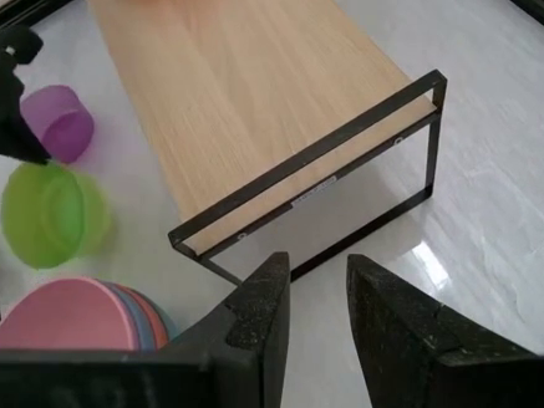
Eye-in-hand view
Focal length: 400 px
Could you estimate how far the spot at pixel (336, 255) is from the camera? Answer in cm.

About 41.1 cm from the camera.

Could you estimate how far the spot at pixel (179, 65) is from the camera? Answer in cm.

About 35.9 cm from the camera.

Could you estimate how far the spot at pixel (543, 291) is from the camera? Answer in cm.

About 34.0 cm from the camera.

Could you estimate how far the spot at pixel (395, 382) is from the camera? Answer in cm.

About 7.3 cm from the camera.

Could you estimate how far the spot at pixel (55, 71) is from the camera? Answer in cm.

About 68.3 cm from the camera.

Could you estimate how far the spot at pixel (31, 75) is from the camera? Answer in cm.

About 69.8 cm from the camera.

